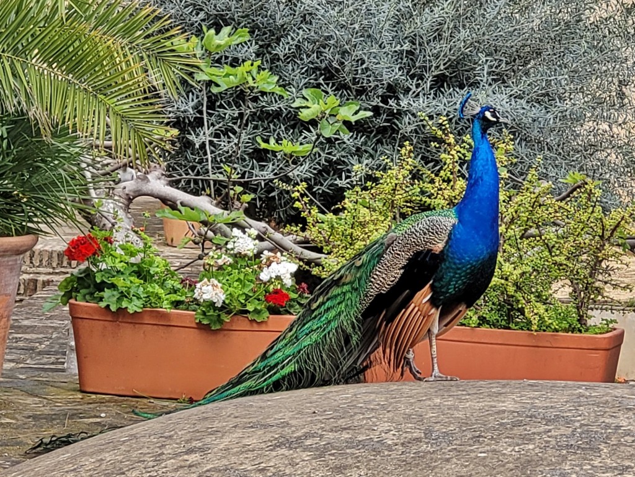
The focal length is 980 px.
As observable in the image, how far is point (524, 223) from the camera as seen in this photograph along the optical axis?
14.8 ft

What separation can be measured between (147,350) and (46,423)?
2.02 feet

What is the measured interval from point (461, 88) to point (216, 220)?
1.68 meters

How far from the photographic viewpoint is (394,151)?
5.56 m

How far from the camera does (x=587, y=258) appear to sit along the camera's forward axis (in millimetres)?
4605

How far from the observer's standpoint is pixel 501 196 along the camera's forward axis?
482 cm

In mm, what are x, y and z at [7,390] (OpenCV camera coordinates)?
(-1579, 773, 4984)

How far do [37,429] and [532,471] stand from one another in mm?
2694

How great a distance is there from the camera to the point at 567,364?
4.33m

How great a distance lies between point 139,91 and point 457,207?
1.84 metres

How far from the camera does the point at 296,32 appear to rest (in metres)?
5.52

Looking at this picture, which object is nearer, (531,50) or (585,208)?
(585,208)

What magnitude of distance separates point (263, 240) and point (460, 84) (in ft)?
4.74

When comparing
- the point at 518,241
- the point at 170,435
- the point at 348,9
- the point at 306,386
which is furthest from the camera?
the point at 348,9

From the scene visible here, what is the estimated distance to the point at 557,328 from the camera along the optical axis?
4.41 metres

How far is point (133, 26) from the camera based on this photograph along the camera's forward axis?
15.3 feet

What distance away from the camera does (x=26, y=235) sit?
4383 millimetres

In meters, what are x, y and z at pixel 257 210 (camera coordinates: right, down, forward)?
(-0.38, -0.18, 6.16)

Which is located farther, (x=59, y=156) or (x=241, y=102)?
(x=241, y=102)

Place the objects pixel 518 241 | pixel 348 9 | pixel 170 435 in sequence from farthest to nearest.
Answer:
pixel 348 9 → pixel 518 241 → pixel 170 435

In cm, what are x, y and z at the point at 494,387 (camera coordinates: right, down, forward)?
(55, 46, 304)

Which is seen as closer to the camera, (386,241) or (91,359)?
(386,241)

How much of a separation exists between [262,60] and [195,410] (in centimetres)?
302
